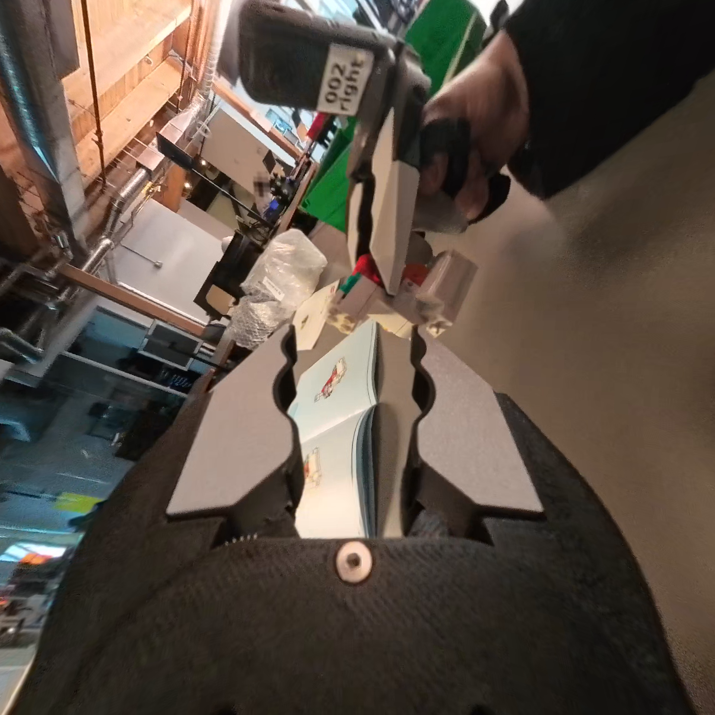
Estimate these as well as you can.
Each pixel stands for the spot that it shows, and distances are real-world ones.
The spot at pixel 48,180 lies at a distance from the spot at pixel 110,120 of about 8.1 ft.
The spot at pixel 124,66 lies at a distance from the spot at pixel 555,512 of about 20.0 ft.
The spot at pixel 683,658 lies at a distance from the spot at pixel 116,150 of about 22.0 ft.
